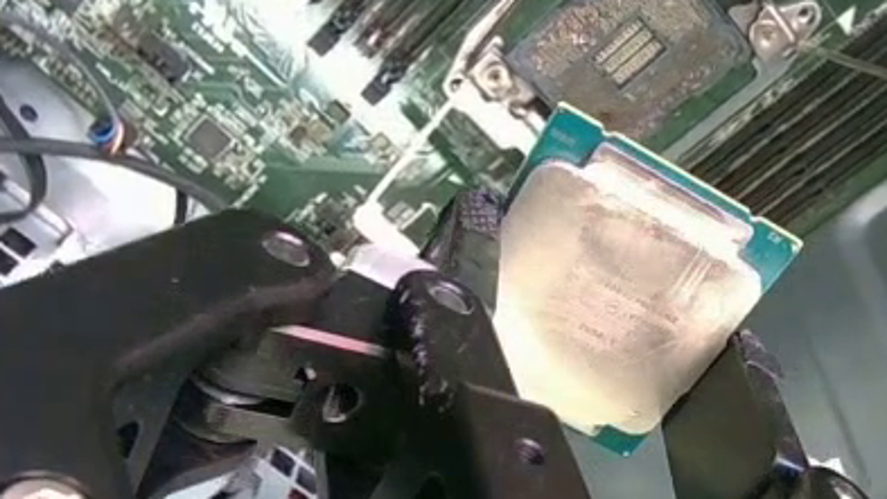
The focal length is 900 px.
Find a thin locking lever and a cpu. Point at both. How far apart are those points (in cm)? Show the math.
Thin locking lever: pixel (885, 73), depth ≈ 27.9 cm
Cpu: pixel (637, 290), depth ≈ 14.3 cm
Gap in the image plane ≈ 12.2 cm
Depth gap = 27.9 − 14.3 = 13.6 cm
Distance = √(gap in the image plane² + depth gap²) = √(12.2² + 13.6²) = 18.3 cm
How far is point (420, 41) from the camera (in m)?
0.274
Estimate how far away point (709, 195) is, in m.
0.140
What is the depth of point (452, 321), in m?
0.110
